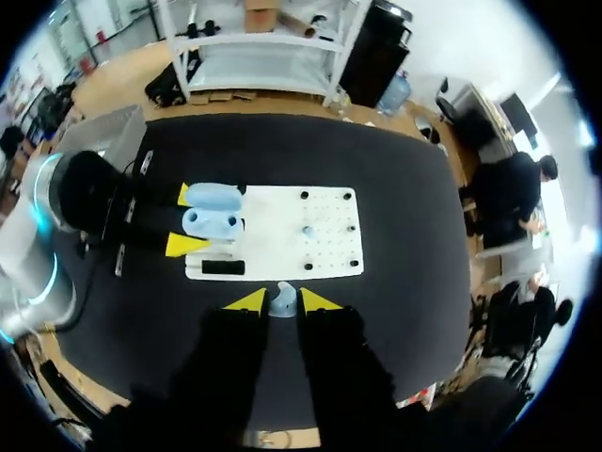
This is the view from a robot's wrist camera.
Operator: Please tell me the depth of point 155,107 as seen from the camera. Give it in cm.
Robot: 123.5 cm.
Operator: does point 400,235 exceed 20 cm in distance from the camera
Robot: Yep.
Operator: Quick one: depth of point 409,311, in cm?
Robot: 31.6 cm.
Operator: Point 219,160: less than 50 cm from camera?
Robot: Yep.
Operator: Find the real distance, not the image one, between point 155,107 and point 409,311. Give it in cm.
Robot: 204.1 cm.
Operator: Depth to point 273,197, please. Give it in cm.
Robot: 33.7 cm.
